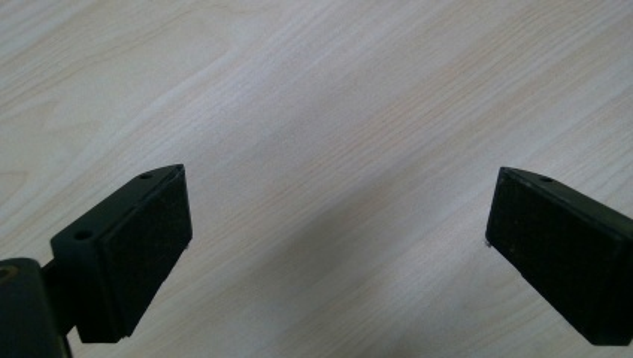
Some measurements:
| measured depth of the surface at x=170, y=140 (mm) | 153 |
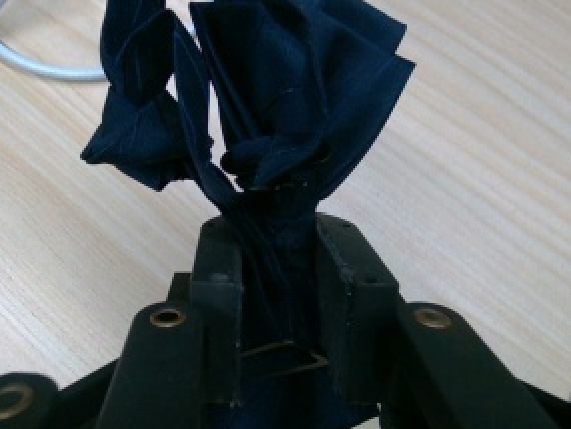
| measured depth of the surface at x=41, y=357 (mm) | 163 |
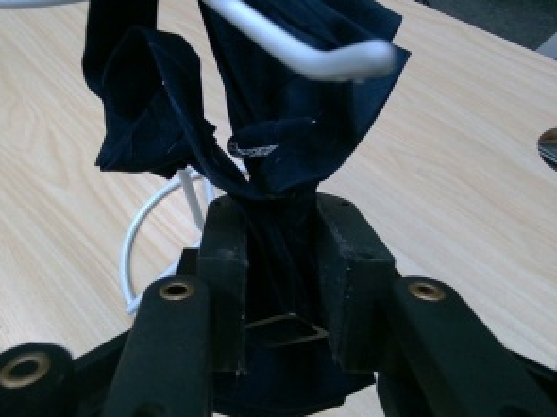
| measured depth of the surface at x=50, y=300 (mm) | 255 |
